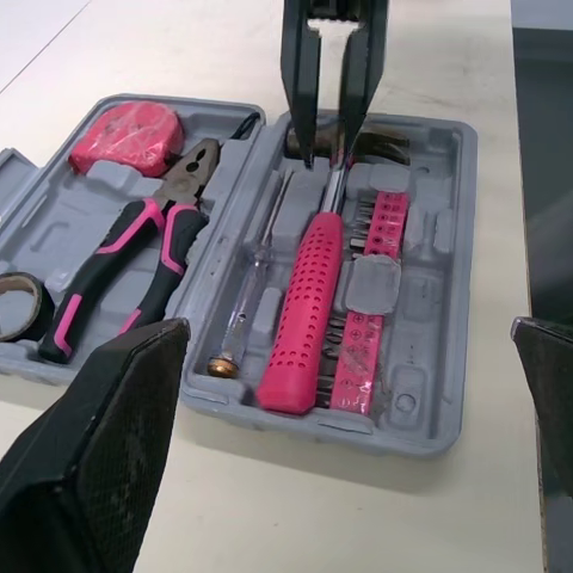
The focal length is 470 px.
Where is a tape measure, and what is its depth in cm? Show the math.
Location: (125, 139)
Edges: (84, 135), (184, 140)
Size in the image = sqrt((184 - 84)^2 + (140 - 135)^2) = 100 px
Physical size ≈ 6.2 cm
Depth = focal length * physical size / size in the image = 470 * 6.2 / 100 = 29.1 cm
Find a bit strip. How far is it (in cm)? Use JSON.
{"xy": [369, 318], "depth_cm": 20.4}
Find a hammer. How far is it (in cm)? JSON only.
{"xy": [301, 318], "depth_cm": 20.2}
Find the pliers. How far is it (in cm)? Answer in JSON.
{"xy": [125, 257], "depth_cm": 24.2}
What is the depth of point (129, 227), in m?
0.24
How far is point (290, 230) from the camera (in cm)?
23.9
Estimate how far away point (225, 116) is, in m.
0.30
